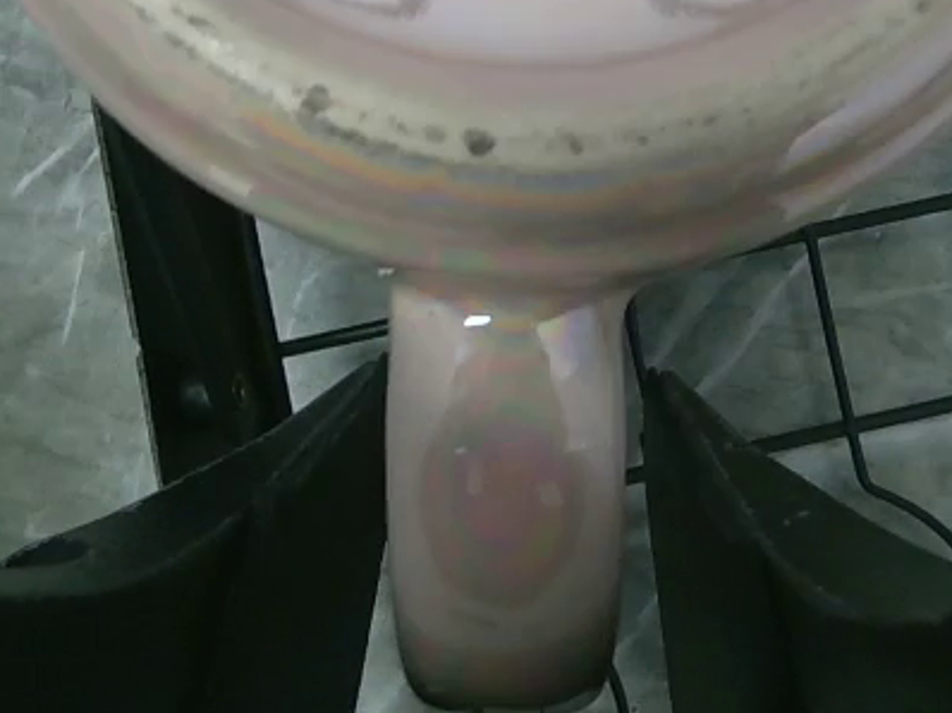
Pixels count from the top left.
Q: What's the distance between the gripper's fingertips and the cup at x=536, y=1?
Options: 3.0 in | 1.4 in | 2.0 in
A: 3.0 in
